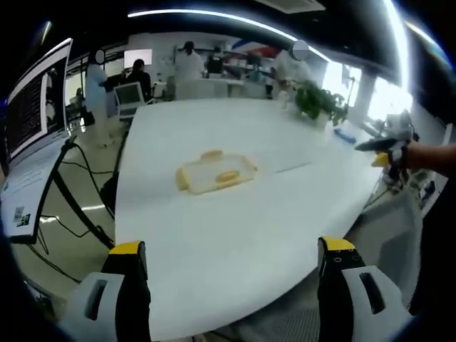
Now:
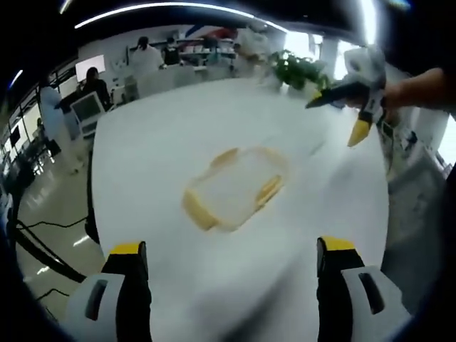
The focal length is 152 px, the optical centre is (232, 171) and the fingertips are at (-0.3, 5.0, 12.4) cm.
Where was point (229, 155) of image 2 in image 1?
[216, 154]
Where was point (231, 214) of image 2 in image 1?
[198, 186]
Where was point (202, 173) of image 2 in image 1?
[195, 161]
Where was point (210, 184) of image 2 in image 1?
[196, 168]
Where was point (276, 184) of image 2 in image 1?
[236, 177]
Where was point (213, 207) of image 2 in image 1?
[190, 180]
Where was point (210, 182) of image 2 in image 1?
[197, 167]
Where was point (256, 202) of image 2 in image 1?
[216, 183]
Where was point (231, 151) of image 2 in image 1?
[218, 151]
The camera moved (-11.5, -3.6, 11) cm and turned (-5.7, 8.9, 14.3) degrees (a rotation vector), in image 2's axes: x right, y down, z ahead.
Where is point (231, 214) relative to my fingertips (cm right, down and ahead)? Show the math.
Same point in image 1: (198, 186)
Lens distortion: small
Corrected for the turn = (198, 186) rotated by (5.7, -8.9, -14.3) degrees = (176, 183)
Disparity in x = 176 - 231 = -55 px
Pixels from centre = 176 - 232 = -56 px
Depth = (focal length × move right - pixels from centre × move ahead) / disparity = (152 × (-11.5) - (-56) × 11) / (-55) = (-1748 - (-616)) / (-55) = -1132 / (-55) = 20.6 cm
Right of the camera ≈ -0.1 cm
Down from the camera ≈ 6.0 cm
Offset = (right, down, depth) - fingertips = (-0.1, 6.0, 20.6) - (-0.3, 5.0, 12.4) = (0.2, 1.0, 8.2) cm
If I closed now, would that point be between the fingertips? no
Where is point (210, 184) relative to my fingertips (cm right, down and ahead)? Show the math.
Same point in image 1: (196, 168)
Lens distortion: small
Corrected for the turn = (196, 168) rotated by (5.7, -8.9, -14.3) degrees = (168, 165)
Disparity in x = 168 - 210 = -42 px
Pixels from centre = 168 - 232 = -64 px
Depth = (focal length × move right - pixels from centre × move ahead) / disparity = (152 × (-11.5) - (-64) × 11) / (-42) = (-1748 - (-704)) / (-42) = -1044 / (-42) = 24.9 cm
Right of the camera = (x - centre x) × depth / focal length = (210 - 232) × 24.9 / 152 = -3.6 cm
Down from the camera = (y - centre y) × depth / focal length = (184 - 171) × 24.9 / 152 = 2.1 cm
Offset = (right, down, depth) - fingertips = (-3.6, 2.1, 24.9) - (-0.3, 5.0, 12.4) = (-3.3, -2.9, 12.5) cm
If I closed now, would that point be between the fingertips? no
